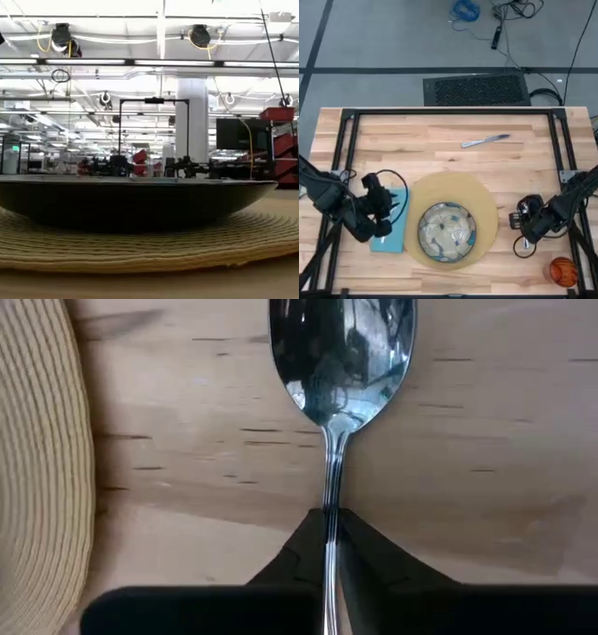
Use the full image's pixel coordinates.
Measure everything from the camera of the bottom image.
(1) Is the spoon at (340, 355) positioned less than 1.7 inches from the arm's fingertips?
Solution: No
